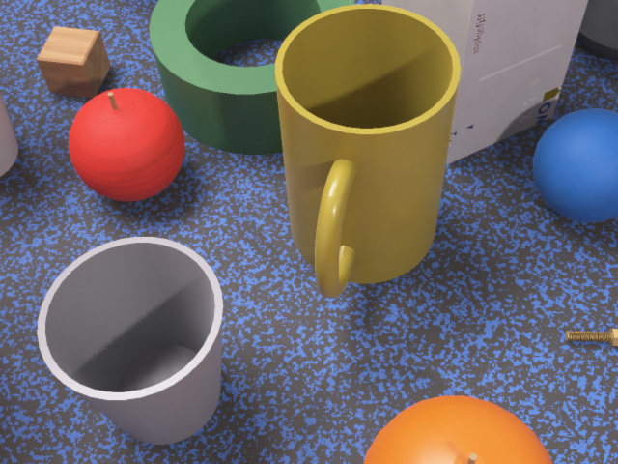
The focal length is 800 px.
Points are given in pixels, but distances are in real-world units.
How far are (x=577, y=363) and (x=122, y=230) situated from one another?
0.24 metres

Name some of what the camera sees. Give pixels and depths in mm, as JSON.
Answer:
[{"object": "mug", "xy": [382, 165], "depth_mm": 324}, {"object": "ball", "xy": [579, 165], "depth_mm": 375}, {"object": "block", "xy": [73, 62], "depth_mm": 458}]

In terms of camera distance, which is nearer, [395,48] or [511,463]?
[511,463]

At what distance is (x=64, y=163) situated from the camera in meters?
0.45

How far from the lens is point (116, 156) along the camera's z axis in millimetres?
393

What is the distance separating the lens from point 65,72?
1.527 feet

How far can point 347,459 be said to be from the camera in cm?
34.8

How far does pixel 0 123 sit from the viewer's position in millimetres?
428

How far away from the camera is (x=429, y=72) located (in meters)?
0.36

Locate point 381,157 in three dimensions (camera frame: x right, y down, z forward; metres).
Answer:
(0.029, -0.030, 0.319)

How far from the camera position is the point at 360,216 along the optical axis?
1.154 feet

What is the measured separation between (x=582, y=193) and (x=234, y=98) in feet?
0.59

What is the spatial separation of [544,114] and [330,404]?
0.683 feet

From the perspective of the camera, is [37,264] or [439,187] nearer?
[439,187]

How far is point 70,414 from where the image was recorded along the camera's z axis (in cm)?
36.5

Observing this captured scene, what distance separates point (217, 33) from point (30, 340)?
216 mm

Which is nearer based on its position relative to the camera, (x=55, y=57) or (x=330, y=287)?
(x=330, y=287)

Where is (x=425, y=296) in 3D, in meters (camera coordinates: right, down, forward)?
(0.057, 0.032, 0.393)
